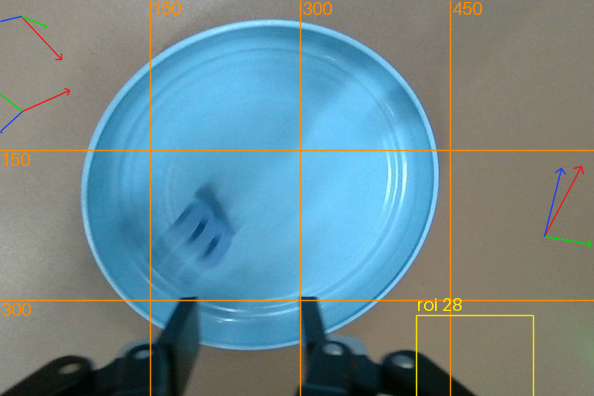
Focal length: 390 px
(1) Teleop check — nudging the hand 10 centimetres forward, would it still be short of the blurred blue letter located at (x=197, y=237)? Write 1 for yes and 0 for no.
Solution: 0
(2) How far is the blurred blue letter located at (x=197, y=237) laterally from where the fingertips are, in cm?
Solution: Looks like 3.5 centimetres to the left.
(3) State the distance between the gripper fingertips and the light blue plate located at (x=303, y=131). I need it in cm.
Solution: approx 10.8 centimetres
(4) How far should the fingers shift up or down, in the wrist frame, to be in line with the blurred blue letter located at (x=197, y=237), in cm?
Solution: Jog 1.2 centimetres up.
